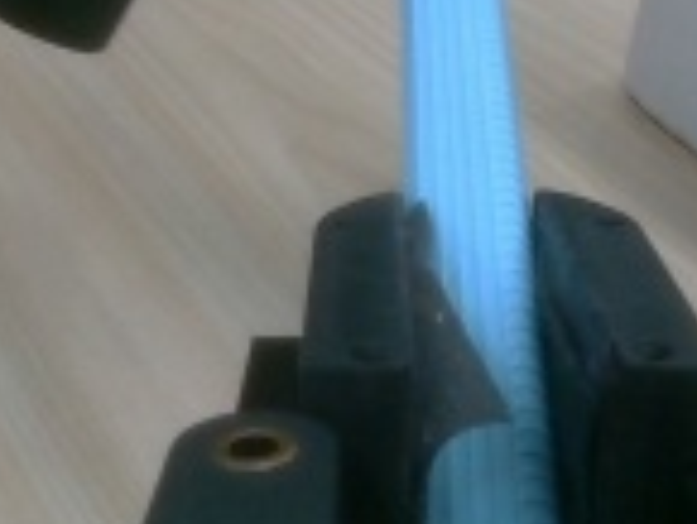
Query: Pixel 540,411 or pixel 603,12: which one is nearer the camera?
Result: Pixel 540,411
Query: Please tell me the depth of pixel 127,228 as seen from the camera.
Result: 26.7 centimeters
Query: Of pixel 45,26 and pixel 261,218, which is a longer way from the camera?
Result: Pixel 261,218
Query: What is the depth separation between pixel 74,310 and pixel 204,26, the farther of the two?
Result: 9.7 centimeters
Query: Length of the straight line joining pixel 261,218 and pixel 204,26?
Result: 9.9 centimeters
Query: Now find how far pixel 603,12 is from pixel 127,228.
Result: 19.6 centimeters
